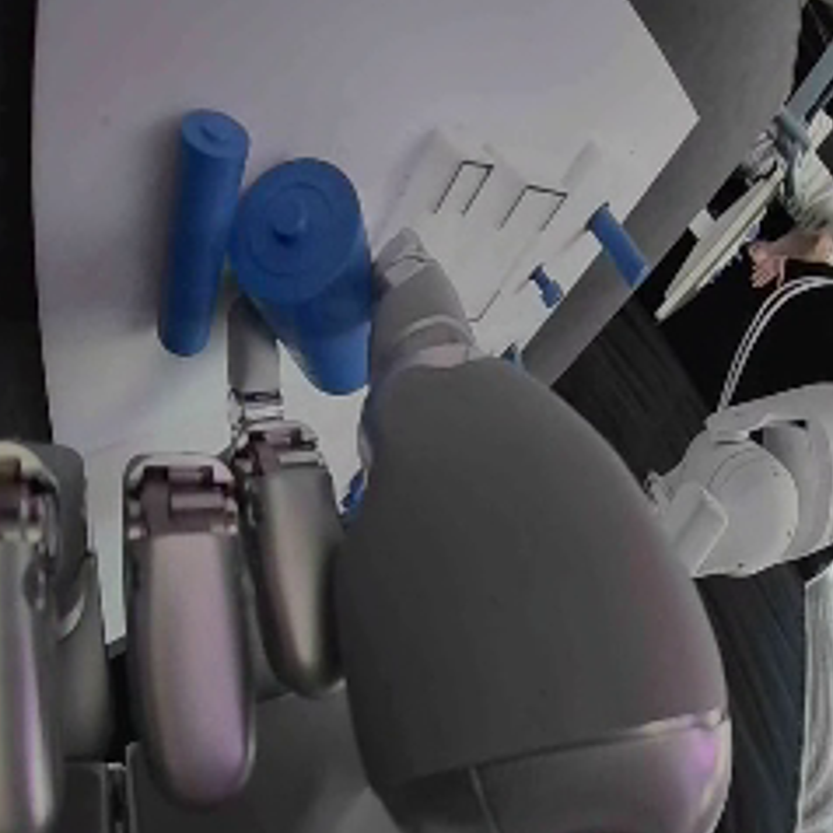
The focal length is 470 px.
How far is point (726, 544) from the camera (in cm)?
28.1
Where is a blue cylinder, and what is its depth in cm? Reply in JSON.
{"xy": [211, 145], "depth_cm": 8.0}
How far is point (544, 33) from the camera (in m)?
0.125
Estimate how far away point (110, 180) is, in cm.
8.3
